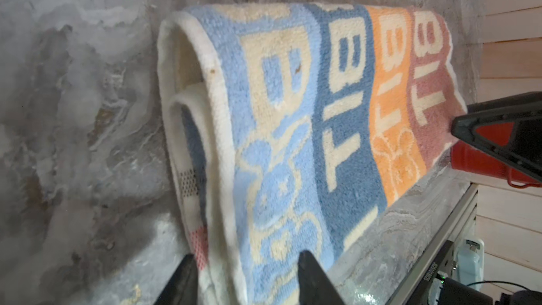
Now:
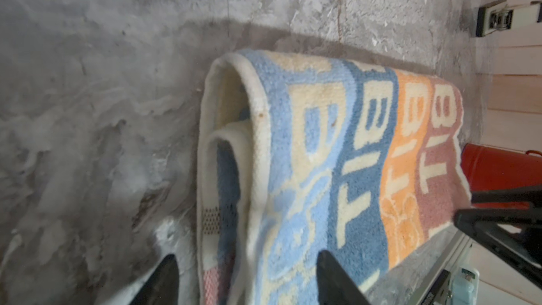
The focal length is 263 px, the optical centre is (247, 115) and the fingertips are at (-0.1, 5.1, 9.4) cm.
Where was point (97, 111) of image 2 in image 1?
[37, 11]
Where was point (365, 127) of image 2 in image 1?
[339, 68]
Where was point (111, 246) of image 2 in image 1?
[65, 161]
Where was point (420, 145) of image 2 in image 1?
[407, 78]
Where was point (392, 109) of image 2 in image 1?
[368, 46]
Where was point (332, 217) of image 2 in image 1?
[318, 163]
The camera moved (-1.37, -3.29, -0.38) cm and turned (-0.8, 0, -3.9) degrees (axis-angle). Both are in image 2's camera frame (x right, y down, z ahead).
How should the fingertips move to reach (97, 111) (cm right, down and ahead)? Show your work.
Match in image 1: (37, 11)
Lens distortion: small
Without the rotation = (37, 11) rotated by (0.8, 0, 3.9) degrees = (43, -7)
Disparity in y = -7 - 111 = -118 px
Pixels from centre = -7 - 115 = -122 px
Depth = (focal length * move down - pixels from centre * move ahead) / disparity = (263 * (-3.29) - (-122) * (-0.38)) / (-118) = (-865.27 - 46.36) / (-118) = -911.63 / (-118) = 7.7 cm
Right of the camera = (x - centre x) * depth / focal length = (97 - 247) * 7.7 / 263 = -4.4 cm
Down from the camera = (y - centre y) * depth / focal length = (111 - 115) * 7.7 / 263 = -0.1 cm
From the fingertips = (right, down, depth) - fingertips = (-4.4, -0.1, 7.7) - (-0.1, 5.1, 9.4) = (-4.3, -5.2, -1.7) cm
Is that point where the fingertips would close? no
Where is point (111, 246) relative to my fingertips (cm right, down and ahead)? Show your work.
Match in image 1: (65, 161)
Lens distortion: small
Without the rotation = (65, 161) rotated by (0.8, 0, 3.9) degrees = (63, 145)
Disparity in y = 145 - 246 = -101 px
Pixels from centre = 145 - 115 = 30 px
Depth = (focal length * move down - pixels from centre * move ahead) / disparity = (263 * (-3.29) - 30 * (-0.38)) / (-101) = (-865.27 - (-11.4)) / (-101) = -853.87 / (-101) = 8.5 cm
Right of the camera: about -4.4 cm
Down from the camera: about 3.9 cm
From the fingertips = (right, down, depth) - fingertips = (-4.4, 3.9, 8.5) - (-0.1, 5.1, 9.4) = (-4.3, -1.2, -0.9) cm
Is that point where the fingertips would close? maybe
